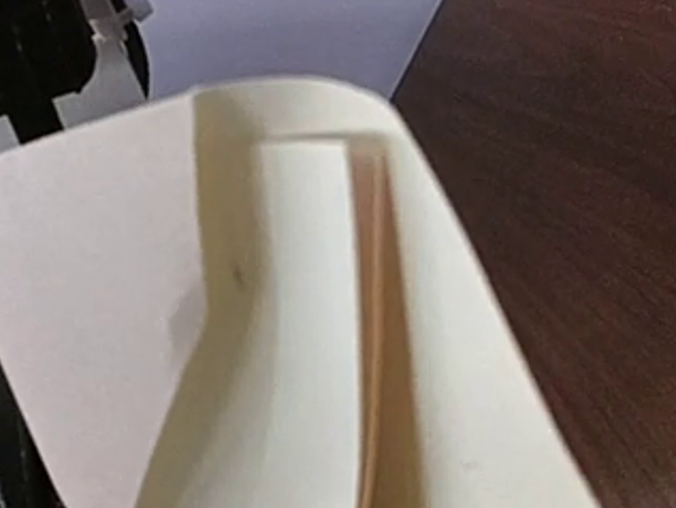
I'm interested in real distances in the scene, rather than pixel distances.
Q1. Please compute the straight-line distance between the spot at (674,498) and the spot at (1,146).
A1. They're about 265 millimeters apart.

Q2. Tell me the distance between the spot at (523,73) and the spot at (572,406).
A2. Best guess: 241 millimeters.

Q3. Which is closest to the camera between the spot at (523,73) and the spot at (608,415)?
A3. The spot at (608,415), I think.

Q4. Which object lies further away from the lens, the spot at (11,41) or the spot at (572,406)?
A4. I'd go with the spot at (572,406).

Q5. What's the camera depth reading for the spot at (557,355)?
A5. It's about 351 millimeters away.

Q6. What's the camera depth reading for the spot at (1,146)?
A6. Maybe 147 millimeters.

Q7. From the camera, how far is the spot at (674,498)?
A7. I'd estimate 257 millimeters.

